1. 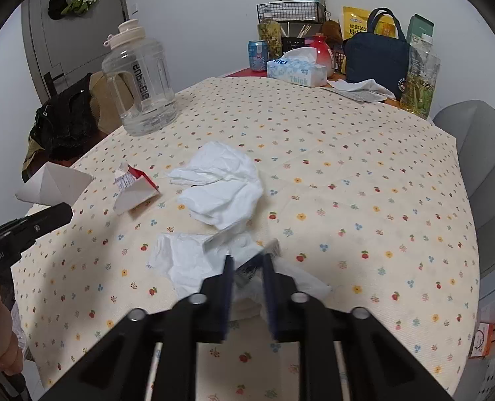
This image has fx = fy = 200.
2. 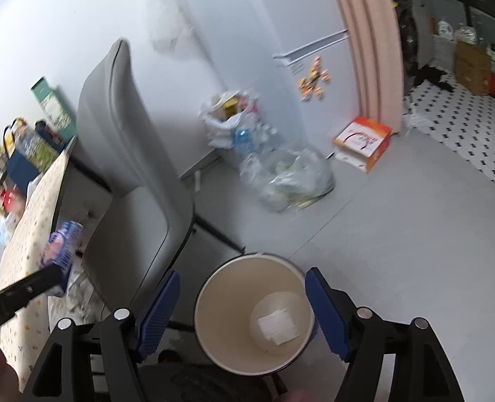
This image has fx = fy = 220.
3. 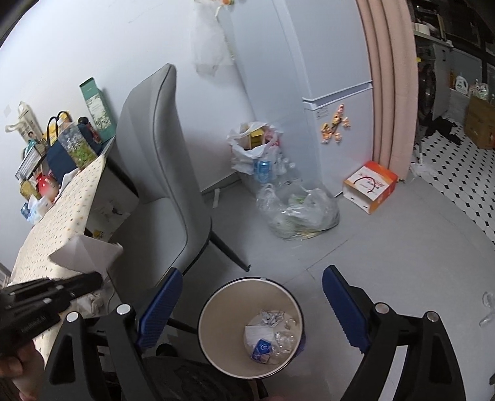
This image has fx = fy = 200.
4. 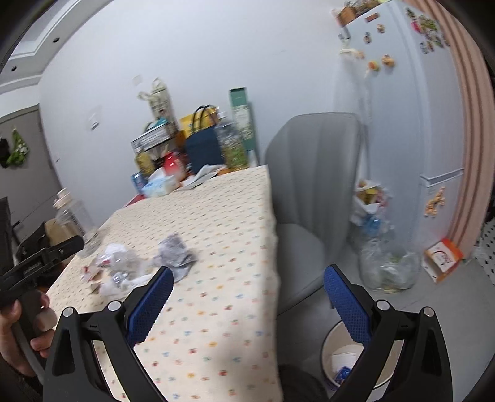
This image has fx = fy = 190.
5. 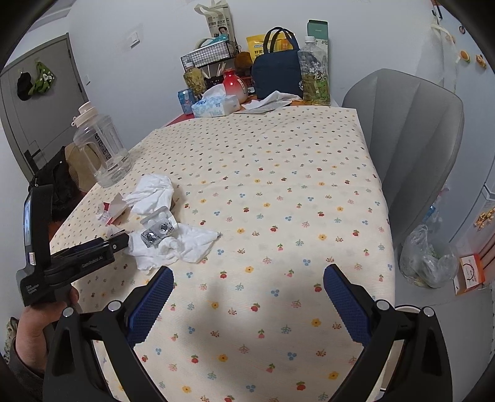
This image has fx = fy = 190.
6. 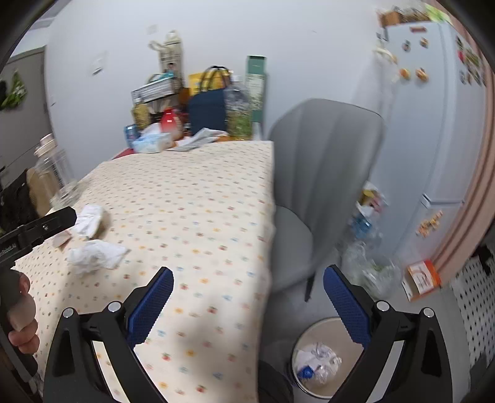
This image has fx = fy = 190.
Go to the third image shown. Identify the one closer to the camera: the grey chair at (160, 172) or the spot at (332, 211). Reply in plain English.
The grey chair at (160, 172) is closer.
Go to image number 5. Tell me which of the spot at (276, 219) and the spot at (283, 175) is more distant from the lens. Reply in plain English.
My answer is the spot at (283, 175).
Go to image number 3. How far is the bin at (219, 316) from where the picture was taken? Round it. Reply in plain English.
About 45 cm.
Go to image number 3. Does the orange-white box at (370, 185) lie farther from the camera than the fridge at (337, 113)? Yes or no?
Yes
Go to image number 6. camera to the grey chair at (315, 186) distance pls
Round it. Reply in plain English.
Roughly 64 cm from the viewpoint.
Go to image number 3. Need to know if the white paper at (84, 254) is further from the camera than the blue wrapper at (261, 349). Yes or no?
No
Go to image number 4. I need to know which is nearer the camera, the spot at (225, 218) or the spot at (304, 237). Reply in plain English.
The spot at (225, 218) is the nearer one.
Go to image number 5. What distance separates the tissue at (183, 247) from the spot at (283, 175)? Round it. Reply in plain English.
roughly 17 cm
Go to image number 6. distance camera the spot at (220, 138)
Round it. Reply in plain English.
Looks like 67 cm.
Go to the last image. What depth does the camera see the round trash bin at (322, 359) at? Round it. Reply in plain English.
It's roughly 49 cm from the lens.
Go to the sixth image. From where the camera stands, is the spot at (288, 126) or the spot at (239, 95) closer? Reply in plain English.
The spot at (239, 95) is closer.
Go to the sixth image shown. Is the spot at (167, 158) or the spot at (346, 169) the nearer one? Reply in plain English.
Closer: the spot at (346, 169)
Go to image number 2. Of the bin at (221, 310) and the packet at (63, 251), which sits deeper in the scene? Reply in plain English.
The bin, it's more distant.
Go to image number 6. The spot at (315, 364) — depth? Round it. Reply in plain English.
About 48 cm.
